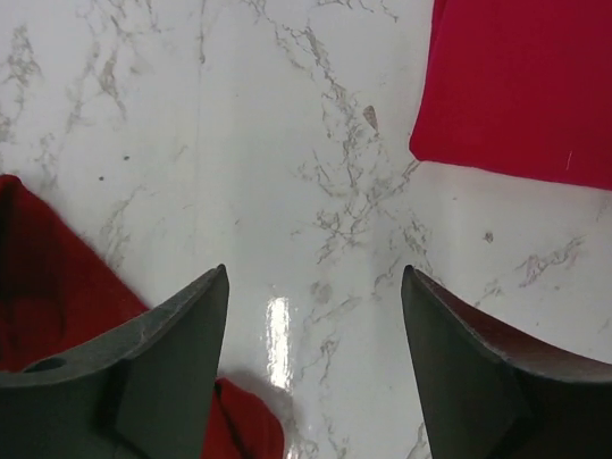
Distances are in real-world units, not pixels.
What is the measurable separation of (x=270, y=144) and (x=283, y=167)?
1.7 centimetres

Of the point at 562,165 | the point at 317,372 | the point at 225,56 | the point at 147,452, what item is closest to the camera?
the point at 147,452

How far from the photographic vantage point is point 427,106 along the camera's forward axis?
8.88 inches

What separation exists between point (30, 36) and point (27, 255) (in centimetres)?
16.7

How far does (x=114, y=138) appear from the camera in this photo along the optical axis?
30.3 cm

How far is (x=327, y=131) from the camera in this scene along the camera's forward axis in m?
0.264

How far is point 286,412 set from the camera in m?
0.252

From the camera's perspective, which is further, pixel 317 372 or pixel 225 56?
pixel 225 56

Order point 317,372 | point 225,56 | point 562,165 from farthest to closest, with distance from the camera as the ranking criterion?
point 225,56
point 317,372
point 562,165

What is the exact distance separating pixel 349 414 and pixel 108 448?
0.639 ft

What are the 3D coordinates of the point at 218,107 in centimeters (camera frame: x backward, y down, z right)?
(-28.5, -7.9, -5.6)

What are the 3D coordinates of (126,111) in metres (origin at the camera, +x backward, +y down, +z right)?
(-0.303, -0.080, -0.122)

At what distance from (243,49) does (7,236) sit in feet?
0.657

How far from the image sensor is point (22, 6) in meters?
0.339

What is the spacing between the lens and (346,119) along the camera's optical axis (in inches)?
10.30

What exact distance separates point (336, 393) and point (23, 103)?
0.989 feet

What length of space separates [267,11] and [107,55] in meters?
0.120

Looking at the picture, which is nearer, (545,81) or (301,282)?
(545,81)

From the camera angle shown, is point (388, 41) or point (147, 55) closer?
point (388, 41)

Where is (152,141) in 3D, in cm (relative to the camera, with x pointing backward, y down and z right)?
(-29.5, -5.8, -10.1)

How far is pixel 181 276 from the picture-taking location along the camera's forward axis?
0.278 meters

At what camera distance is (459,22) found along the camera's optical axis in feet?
0.736

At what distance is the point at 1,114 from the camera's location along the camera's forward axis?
0.332 m
